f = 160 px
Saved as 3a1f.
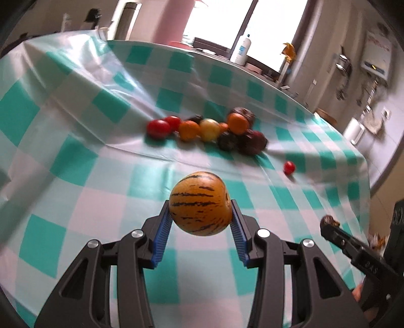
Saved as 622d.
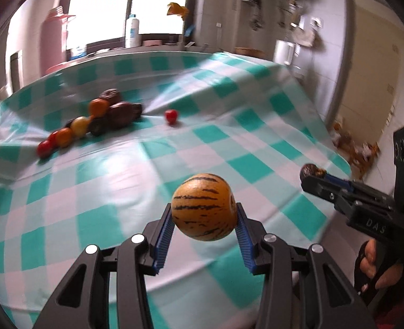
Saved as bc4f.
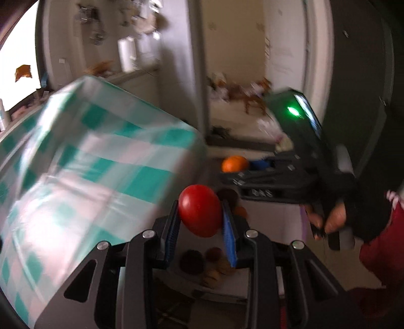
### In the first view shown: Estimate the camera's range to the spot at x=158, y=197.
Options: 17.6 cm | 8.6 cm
17.6 cm

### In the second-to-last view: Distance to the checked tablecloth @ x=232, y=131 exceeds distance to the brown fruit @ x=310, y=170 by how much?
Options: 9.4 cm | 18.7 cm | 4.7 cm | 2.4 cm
18.7 cm

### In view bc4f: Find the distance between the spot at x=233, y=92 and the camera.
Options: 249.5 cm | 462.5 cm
249.5 cm

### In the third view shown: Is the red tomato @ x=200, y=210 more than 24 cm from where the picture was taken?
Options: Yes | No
No

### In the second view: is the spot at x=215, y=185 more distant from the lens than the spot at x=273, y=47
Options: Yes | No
No

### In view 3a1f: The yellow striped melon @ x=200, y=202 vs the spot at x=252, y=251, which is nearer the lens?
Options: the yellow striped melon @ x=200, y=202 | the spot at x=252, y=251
the spot at x=252, y=251

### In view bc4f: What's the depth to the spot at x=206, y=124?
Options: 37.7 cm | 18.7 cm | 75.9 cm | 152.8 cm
152.8 cm

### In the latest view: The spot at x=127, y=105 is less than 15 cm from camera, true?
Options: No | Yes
No

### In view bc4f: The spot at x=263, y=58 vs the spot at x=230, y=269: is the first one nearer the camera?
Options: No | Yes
No

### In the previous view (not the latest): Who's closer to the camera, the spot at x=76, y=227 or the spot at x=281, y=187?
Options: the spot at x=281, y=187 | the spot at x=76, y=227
the spot at x=76, y=227

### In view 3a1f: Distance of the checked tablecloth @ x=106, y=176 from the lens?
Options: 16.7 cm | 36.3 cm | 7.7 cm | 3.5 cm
16.7 cm

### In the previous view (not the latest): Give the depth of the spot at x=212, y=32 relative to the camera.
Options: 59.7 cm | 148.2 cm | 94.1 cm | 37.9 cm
94.1 cm

